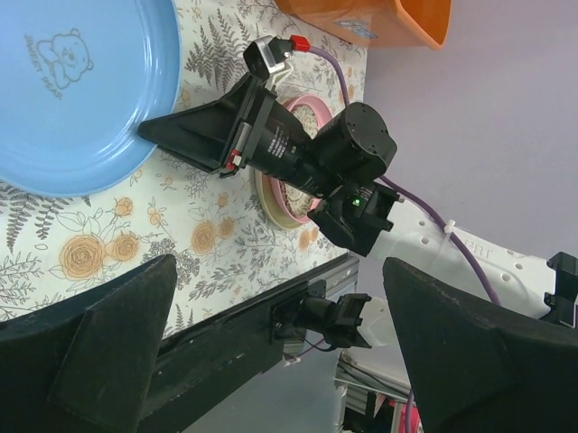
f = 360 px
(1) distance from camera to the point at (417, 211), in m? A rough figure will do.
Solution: 0.39 metres
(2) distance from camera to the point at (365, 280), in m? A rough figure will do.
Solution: 0.91 metres
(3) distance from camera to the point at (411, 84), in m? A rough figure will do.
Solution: 0.78 metres
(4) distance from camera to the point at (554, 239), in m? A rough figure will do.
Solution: 0.68 metres
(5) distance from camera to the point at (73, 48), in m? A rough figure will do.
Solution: 0.28 metres
